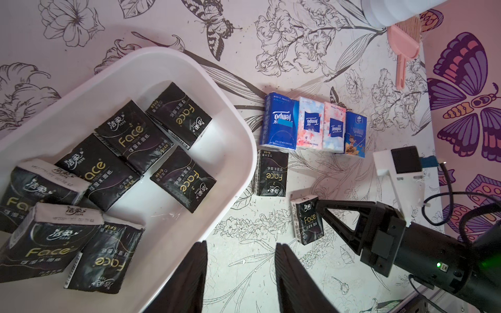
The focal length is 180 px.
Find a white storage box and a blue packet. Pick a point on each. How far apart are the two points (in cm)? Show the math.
White storage box: at (138, 77), depth: about 18.1 cm
Blue packet: at (279, 133), depth: about 25.0 cm
Offset across the image: about 16.6 cm
Depth offset = 25.0 - 18.1 = 6.9 cm
Distance = sqrt(offset across the image^2 + depth offset^2) = sqrt(16.6^2 + 6.9^2) = 18.0 cm
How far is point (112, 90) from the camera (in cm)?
16.6
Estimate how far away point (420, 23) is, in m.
0.436
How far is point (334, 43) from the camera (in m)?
0.338
